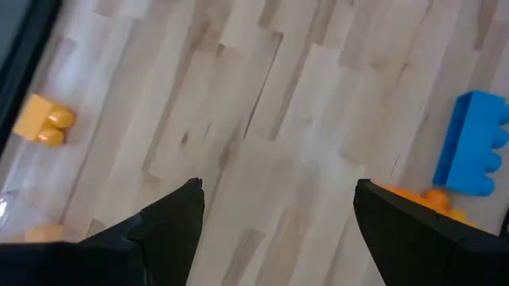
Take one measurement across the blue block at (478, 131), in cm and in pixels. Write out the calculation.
Physical size ≈ 13.0 cm
Edges: (461, 192), (490, 93)
Apparent size = sqrt((490 - 461)^2 + (192 - 93)^2) = 103 px
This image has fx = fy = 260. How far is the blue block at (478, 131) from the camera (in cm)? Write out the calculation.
Depth = focal length * physical size / apparent size = 260 * 13.0 / 103 = 32.8 cm
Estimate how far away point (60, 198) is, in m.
0.40
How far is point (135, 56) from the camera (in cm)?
39.9
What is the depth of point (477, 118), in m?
0.32
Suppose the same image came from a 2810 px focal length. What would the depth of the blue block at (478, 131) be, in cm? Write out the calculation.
Depth = focal length * physical size / apparent size = 2810 * 13.0 / 103 = 354.7 cm
